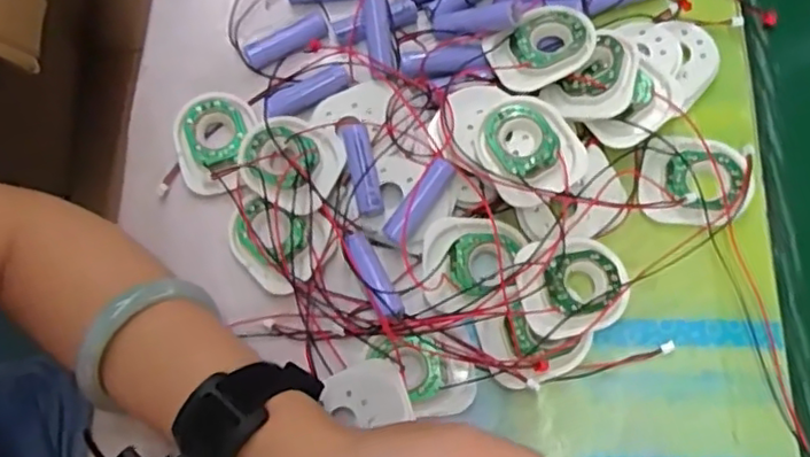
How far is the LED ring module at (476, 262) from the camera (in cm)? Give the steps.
Endpoints: (423, 243), (527, 243)
True size: about 5.3 cm
Size in pixels = 527 - 423 = 104 px
Focal length: about 700 px
Distance from the camera = focal length * true size / size in pixels = 700 * 5.3 / 104 = 35.7 cm
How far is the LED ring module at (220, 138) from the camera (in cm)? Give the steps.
Endpoints: (213, 92), (213, 195)
True size: about 5.8 cm
Size in pixels = 195 - 92 = 103 px
Distance from the camera = focal length * true size / size in pixels = 700 * 5.8 / 103 = 39.4 cm
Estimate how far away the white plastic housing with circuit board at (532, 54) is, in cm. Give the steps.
Endpoints: (494, 72), (592, 22)
True size: about 5.9 cm
Size in pixels = sqrt((592 - 494)^2 + (72 - 22)^2) = 110 px
Distance from the camera = focal length * true size / size in pixels = 700 * 5.9 / 110 = 37.5 cm
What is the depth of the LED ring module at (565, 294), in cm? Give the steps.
Endpoints: (516, 286), (628, 287)
True size: about 5.6 cm
Size in pixels = sqrt((628 - 516)^2 + (287 - 286)^2) = 112 px
Distance from the camera = focal length * true size / size in pixels = 700 * 5.6 / 112 = 35.0 cm
